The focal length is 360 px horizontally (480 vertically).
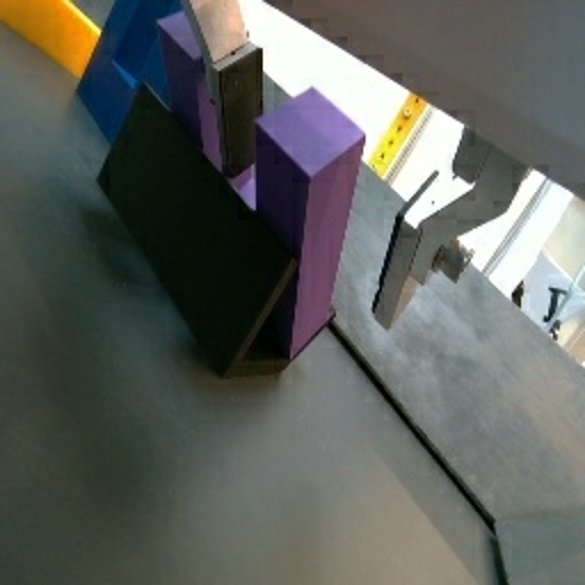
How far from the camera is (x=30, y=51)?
10.92 inches

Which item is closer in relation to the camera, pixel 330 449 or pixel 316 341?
pixel 330 449

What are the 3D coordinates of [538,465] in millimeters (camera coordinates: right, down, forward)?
(234, 118, 328)

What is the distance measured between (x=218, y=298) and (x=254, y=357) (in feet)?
0.100

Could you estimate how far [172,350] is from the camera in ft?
0.455

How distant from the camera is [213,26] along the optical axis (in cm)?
13.0

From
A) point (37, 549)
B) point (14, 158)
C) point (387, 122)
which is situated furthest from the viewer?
point (387, 122)

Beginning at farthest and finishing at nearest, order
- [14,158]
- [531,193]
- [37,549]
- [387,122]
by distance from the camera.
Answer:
1. [387,122]
2. [531,193]
3. [14,158]
4. [37,549]

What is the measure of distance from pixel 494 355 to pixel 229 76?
1.191 feet

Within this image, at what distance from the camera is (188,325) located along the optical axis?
161 mm

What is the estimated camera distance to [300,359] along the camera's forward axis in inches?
9.53

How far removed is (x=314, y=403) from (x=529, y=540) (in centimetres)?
18.9

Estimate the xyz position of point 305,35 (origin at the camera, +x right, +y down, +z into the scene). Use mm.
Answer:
(35, -353, 643)

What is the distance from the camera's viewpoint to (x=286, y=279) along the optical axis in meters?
0.147

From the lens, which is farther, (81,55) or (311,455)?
(81,55)

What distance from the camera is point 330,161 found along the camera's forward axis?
0.124 meters

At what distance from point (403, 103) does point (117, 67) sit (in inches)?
16.34

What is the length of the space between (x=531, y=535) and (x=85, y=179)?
0.348m

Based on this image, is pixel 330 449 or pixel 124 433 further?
pixel 330 449

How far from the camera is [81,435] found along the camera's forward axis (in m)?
0.085

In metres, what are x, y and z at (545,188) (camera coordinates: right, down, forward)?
(0.342, -0.106, 0.467)

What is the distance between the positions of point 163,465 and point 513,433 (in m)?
0.355

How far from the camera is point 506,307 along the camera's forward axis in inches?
16.35
